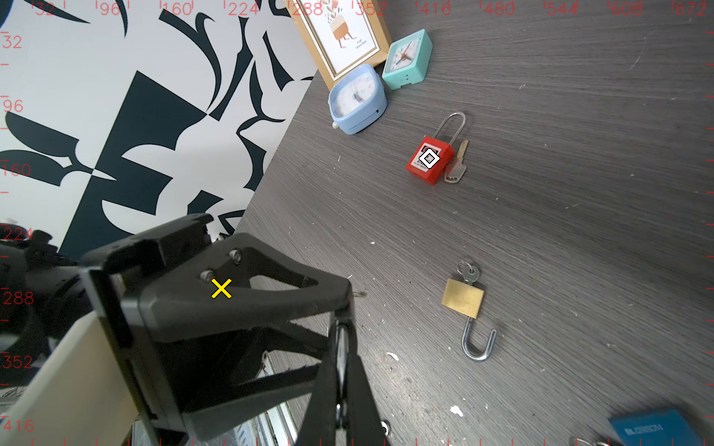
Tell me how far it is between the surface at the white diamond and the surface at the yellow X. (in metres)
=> 0.275
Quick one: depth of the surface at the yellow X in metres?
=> 0.106
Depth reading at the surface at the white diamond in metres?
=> 0.306
